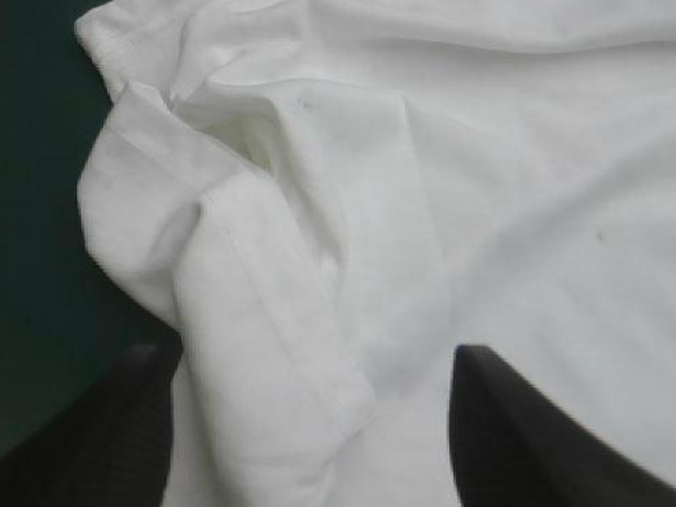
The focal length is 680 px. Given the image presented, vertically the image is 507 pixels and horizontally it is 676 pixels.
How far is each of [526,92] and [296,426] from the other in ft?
0.616

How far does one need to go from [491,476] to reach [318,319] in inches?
6.37

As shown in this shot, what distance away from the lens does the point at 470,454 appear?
11.0 centimetres

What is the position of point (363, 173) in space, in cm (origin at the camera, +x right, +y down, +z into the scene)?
(1.1, -3.6, 30.2)

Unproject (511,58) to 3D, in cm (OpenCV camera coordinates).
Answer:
(8.2, -9.2, 32.1)

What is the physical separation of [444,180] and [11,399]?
20.1 cm

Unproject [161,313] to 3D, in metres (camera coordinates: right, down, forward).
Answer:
(-0.070, 0.024, 0.270)

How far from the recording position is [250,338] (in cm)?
24.4

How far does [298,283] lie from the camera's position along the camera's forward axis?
0.264m

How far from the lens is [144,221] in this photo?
0.273 m

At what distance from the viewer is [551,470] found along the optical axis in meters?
0.081

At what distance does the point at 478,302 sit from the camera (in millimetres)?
293

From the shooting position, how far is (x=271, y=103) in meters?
0.304

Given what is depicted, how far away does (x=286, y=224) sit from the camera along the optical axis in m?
0.281

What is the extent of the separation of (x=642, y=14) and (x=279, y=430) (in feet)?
0.856

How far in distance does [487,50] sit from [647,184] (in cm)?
9.5

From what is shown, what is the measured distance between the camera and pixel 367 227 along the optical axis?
0.297 meters

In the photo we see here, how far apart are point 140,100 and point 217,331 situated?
0.115 meters
